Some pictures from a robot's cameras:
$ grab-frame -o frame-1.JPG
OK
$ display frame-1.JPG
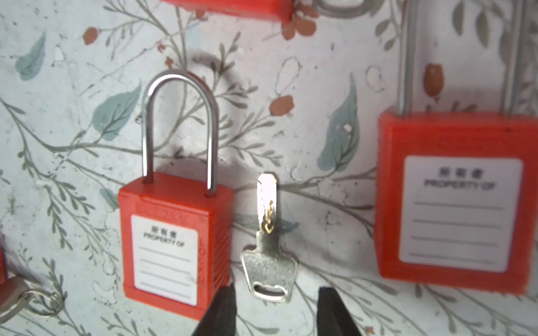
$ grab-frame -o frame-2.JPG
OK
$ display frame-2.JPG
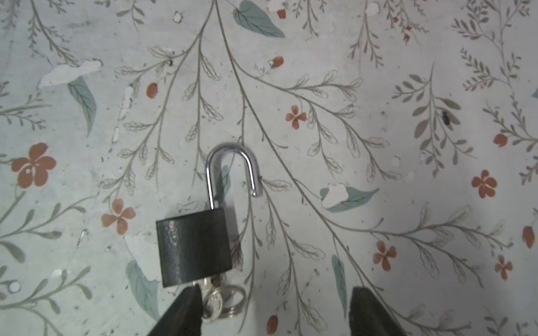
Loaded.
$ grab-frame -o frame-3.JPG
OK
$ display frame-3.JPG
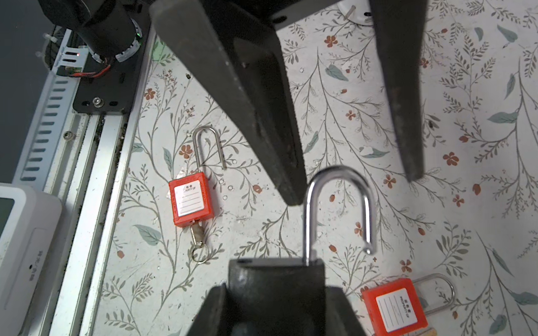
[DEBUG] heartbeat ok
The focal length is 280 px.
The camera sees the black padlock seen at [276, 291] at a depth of 9.0 cm.
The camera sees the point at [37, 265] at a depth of 29.6 cm.
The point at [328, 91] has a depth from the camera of 35.5 cm.
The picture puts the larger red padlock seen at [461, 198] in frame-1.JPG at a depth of 7.4 cm.
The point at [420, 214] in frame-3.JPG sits 30.9 cm from the camera.
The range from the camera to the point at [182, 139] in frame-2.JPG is 15.1 cm.
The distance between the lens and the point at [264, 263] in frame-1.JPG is 12.1 cm.
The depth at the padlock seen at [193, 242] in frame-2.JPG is 13.4 cm.
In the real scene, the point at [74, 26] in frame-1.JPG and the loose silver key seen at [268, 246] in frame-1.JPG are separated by 11.5 cm, point to point.
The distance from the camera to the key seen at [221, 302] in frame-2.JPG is 14.5 cm.
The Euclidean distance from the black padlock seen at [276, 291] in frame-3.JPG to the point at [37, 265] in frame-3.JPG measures 31.4 cm.
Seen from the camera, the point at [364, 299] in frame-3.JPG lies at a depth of 28.3 cm.
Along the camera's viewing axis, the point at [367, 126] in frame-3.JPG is 33.9 cm out.
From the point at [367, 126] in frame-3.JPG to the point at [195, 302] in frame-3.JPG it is 26.3 cm.
